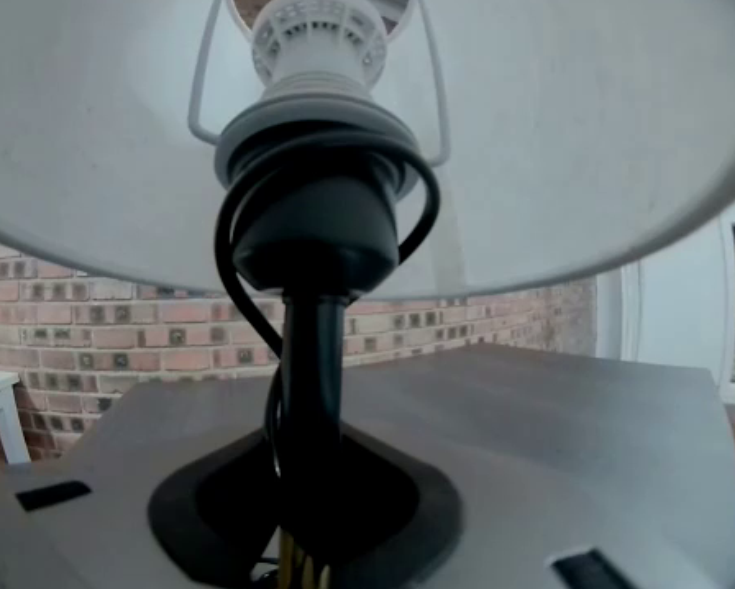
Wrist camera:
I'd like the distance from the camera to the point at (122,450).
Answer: 19.6 cm
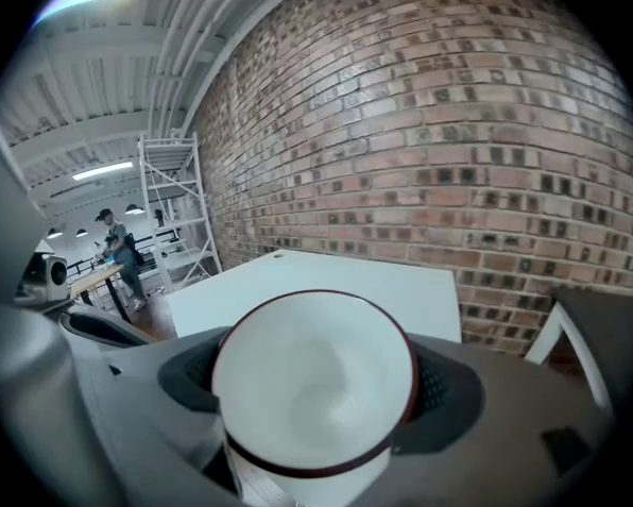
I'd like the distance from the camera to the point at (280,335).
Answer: 9.3 cm
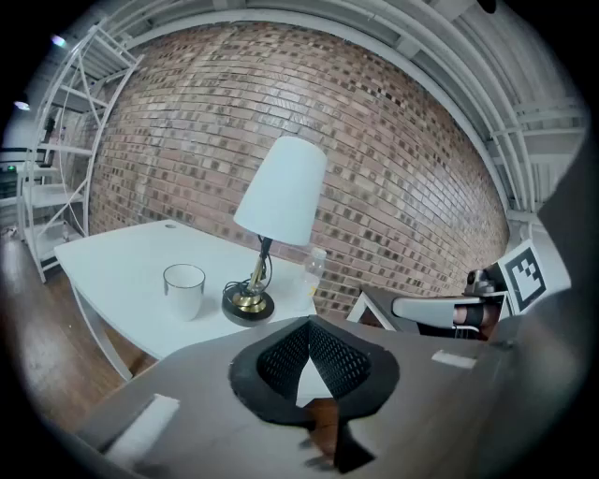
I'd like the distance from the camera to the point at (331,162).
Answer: 65.0 cm
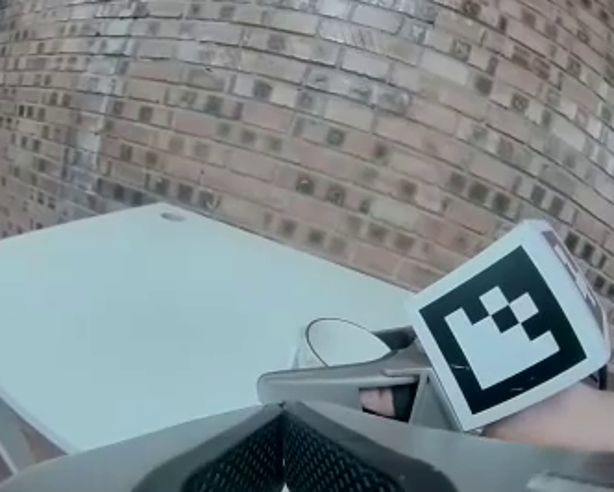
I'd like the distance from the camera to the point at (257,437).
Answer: 8.5 cm
